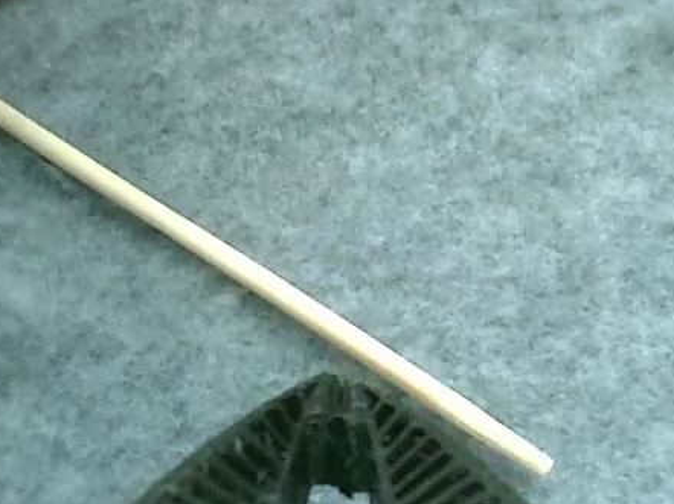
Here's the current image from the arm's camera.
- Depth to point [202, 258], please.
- Point [202, 258] sits about 15.9 centimeters away.
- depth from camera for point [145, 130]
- The camera is 17.2 centimeters from point [145, 130].
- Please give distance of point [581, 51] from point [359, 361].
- 9.2 centimeters or so.
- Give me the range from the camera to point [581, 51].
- The depth is 16.5 centimeters.
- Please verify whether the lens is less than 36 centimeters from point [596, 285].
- Yes.
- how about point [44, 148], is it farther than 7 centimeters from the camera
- Yes.
